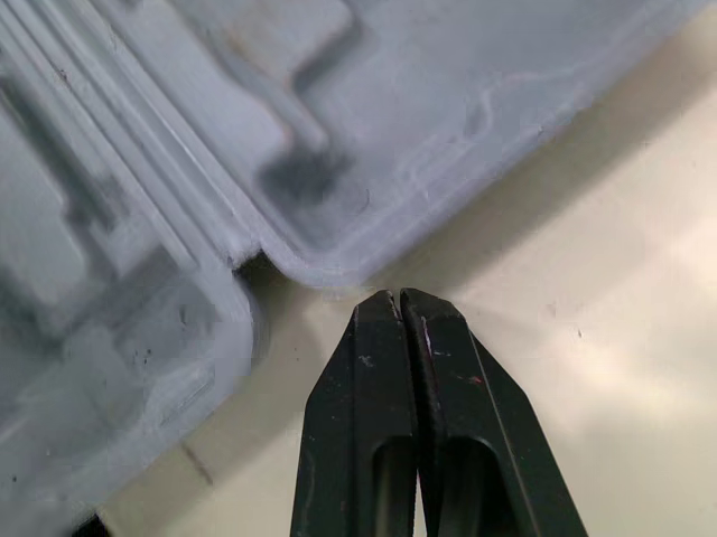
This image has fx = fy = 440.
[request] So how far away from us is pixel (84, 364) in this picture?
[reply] Approximately 4.3in
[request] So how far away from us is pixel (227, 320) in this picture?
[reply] Approximately 3.6in
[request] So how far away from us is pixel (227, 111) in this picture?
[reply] Approximately 4.0in
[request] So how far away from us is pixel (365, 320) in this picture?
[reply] Approximately 3.0in
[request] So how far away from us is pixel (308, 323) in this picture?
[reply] Approximately 4.4in
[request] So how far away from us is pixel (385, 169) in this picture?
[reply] Approximately 4.3in
